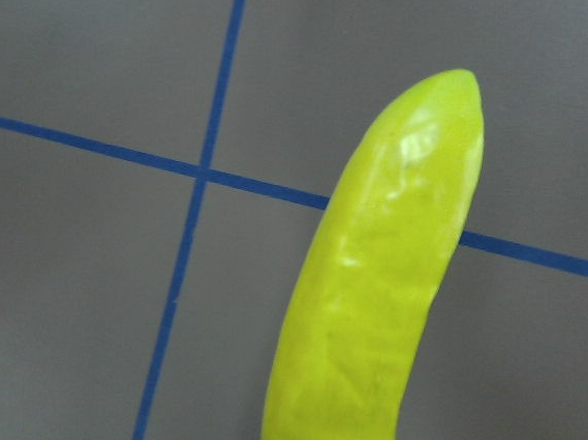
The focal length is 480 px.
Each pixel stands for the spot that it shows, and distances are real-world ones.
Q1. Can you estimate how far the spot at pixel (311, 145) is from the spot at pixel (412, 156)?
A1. Approx. 21.7 centimeters

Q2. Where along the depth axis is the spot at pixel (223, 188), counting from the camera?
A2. Approx. 37.1 centimeters

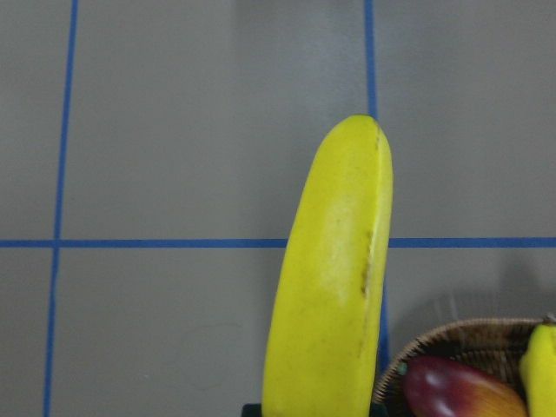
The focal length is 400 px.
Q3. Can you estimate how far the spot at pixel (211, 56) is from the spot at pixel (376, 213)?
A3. Approx. 42.0 centimeters

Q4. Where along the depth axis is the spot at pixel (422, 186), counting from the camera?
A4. Approx. 42.9 centimeters

